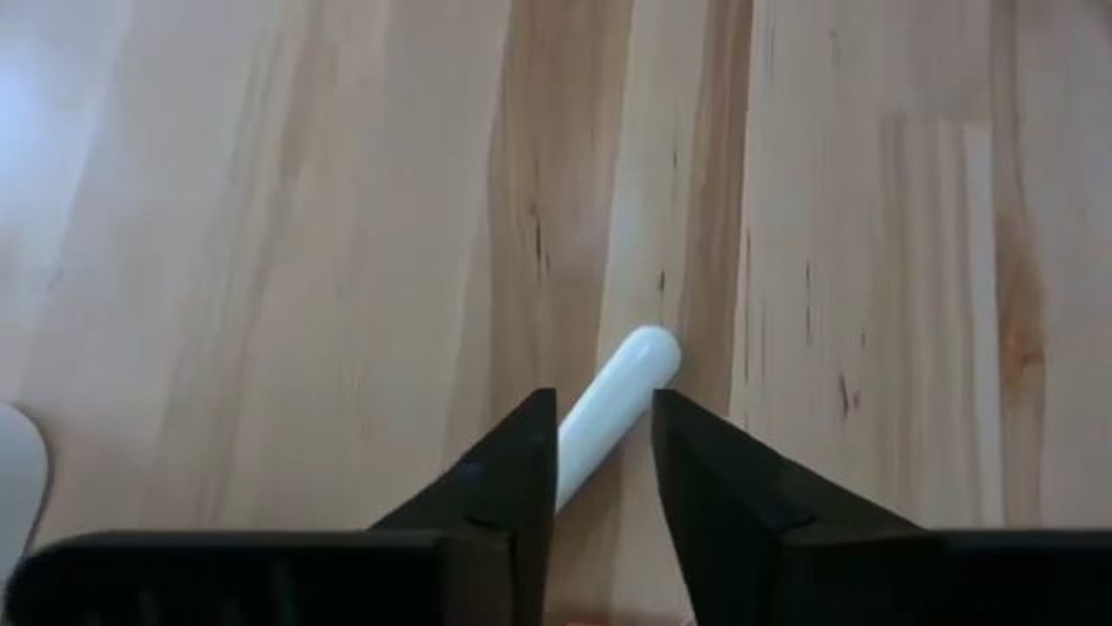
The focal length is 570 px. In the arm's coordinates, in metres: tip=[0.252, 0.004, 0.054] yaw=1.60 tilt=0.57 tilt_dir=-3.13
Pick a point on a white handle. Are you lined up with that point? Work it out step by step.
White handle: pixel (621, 386)
Spot straight below the gripper: (593, 426)
Gap right in the picture ≈ 0.008 m
Gap up in the picture ≈ 0.012 m
Picture right, in the arm's axes = (cos(yaw), sin(yaw)) = (cos(1.60), sin(1.60)) = (-0.029, 1.000)
Picture up, in the arm's axes = (-sin(yaw), cos(yaw)) = (-1.000, -0.029)
Move = gap right * picture right + gap up * picture up = 0.008 * (-0.029, 1.000) + 0.012 * (-1.000, -0.029) = (-0.012, 0.008) m
Goal = tip + move = (0.252, 0.004) + (-0.012, 0.008) = (0.240, 0.012) m
Length of the move = sqrt((-0.012)^2 + 0.008^2) = 0.014 m
Lined up (within 0.02 m)? 0.014 < 0.02, so yes
